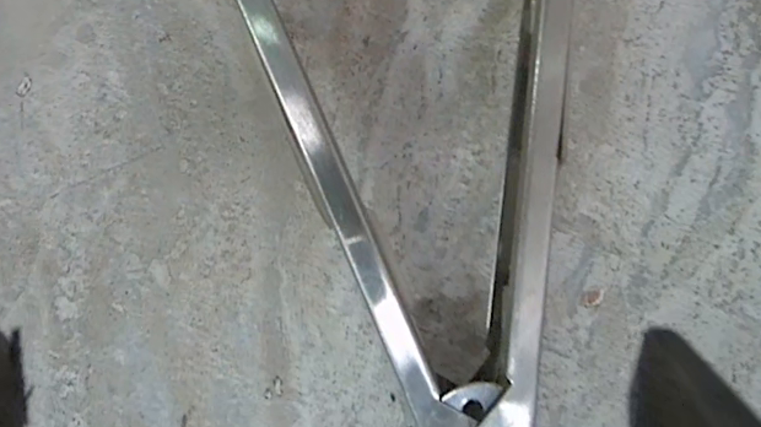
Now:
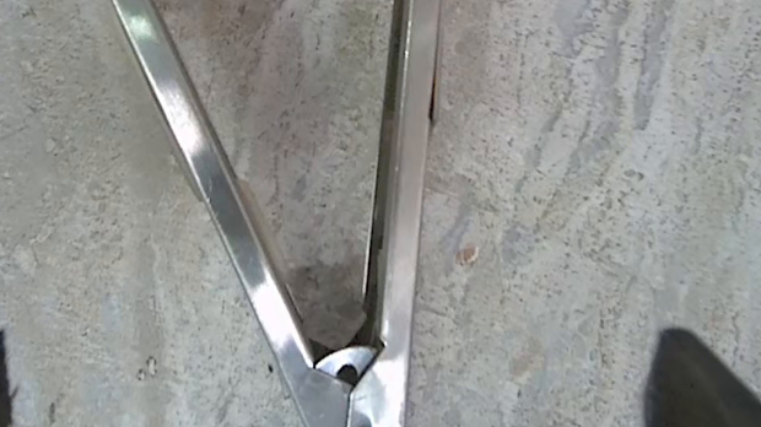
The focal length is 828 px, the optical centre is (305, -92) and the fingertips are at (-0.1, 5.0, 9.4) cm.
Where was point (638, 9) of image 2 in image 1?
out of view
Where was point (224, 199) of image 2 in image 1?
[353, 227]
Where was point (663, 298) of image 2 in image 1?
out of view
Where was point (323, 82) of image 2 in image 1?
[445, 116]
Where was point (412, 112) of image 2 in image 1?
[539, 149]
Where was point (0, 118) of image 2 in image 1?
[138, 137]
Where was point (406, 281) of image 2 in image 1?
[533, 320]
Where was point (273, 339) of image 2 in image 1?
[397, 366]
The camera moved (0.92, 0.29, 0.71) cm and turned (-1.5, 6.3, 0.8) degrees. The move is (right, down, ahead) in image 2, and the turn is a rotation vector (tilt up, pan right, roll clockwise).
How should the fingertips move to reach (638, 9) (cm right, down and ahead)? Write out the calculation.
In image 1: out of view, so can't triangulate
Depth by eye ≈ 24.6 cm
Right of the camera ≈ 9.9 cm
Down from the camera ≈ 2.8 cm
Offset = (right, down, depth) - fingertips = (9.9, 2.8, 24.6) - (-0.1, 5.0, 9.4) = (10.0, -2.2, 15.2) cm
If I closed now, would that point be between the fingertips? no
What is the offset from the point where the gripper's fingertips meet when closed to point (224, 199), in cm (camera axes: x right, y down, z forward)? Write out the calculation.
In image 1: (353, 227)
Lens distortion: small
With the camera's turn undone = (353, 227) rotated by (1.5, -6.3, -0.8) degrees = (266, 202)
Disparity in x = 266 - 224 = 42 px
Pixels from centre = 266 - 305 = -39 px
Depth = (focal length × move right - pixels from centre × move ahead) / disparity = (828 × 0.92 - (-39) × 0.71) / 42 = (761.76 - (-27.69)) / 42 = 789.45 / 42 = 18.8 cm
Right of the camera ≈ -1.8 cm
Down from the camera ≈ 6.1 cm
Offset = (right, down, depth) - fingertips = (-1.8, 6.1, 18.8) - (-0.1, 5.0, 9.4) = (-1.7, 1.1, 9.4) cm
If I closed now, would that point be between the fingertips? no
